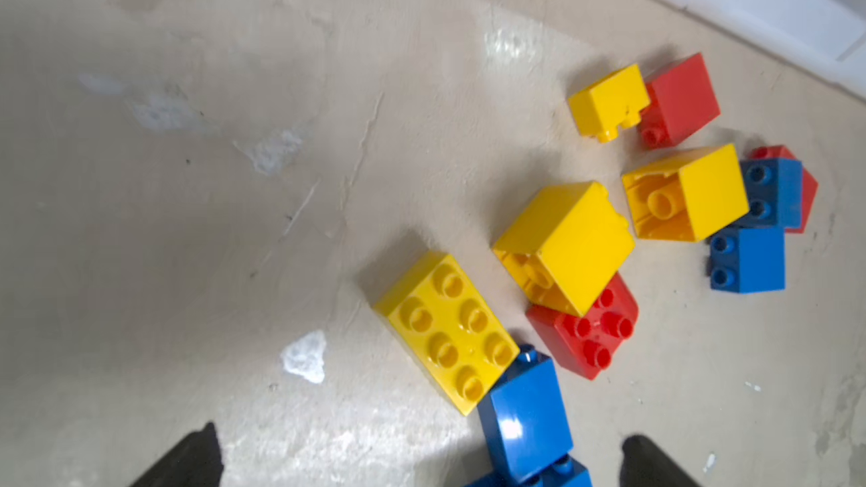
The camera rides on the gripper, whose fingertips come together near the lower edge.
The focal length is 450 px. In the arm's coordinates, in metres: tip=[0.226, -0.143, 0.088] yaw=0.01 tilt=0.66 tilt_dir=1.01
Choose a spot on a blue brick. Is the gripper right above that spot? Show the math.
Blue brick: pixel (520, 409)
Where the gripper would land: (331, 368)
Gap right in the image: about 0.073 m
Gap up in the image: about -0.020 m
Image right, in the arm's axes = (cos(yaw), sin(yaw)) = (cos(0.01), sin(0.01)) = (1.000, 0.010)
Image up, in the arm's axes = (-sin(yaw), cos(yaw)) = (-0.010, 1.000)
Move = gap right * image right + gap up * image up = 0.073 * (1.000, 0.010) + (-0.020) * (-0.010, 1.000) = (0.073, -0.019) m
Goal = tip + move = (0.226, -0.143) + (0.073, -0.019) = (0.299, -0.162) m
Length of the move = sqrt(0.073^2 + (-0.019)^2) = 0.075 m
Lined up (within 0.02 m)? 0.075 >= 0.02, so no
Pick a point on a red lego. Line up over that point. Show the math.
Red lego: pixel (681, 110)
Where the gripper would land: (331, 368)
Gap right in the image: about 0.164 m
Gap up in the image: about 0.101 m
Image right, in the arm's axes = (cos(yaw), sin(yaw)) = (cos(0.01), sin(0.01)) = (1.000, 0.010)
Image up, in the arm's axes = (-sin(yaw), cos(yaw)) = (-0.010, 1.000)
Move = gap right * image right + gap up * image up = 0.164 * (1.000, 0.010) + 0.101 * (-0.010, 1.000) = (0.163, 0.103) m
Goal = tip + move = (0.226, -0.143) + (0.163, 0.103) = (0.389, -0.040) m
Length of the move = sqrt(0.163^2 + 0.103^2) = 0.193 m
Lined up before moving (within 0.02 m)? 0.193 >= 0.02, so no
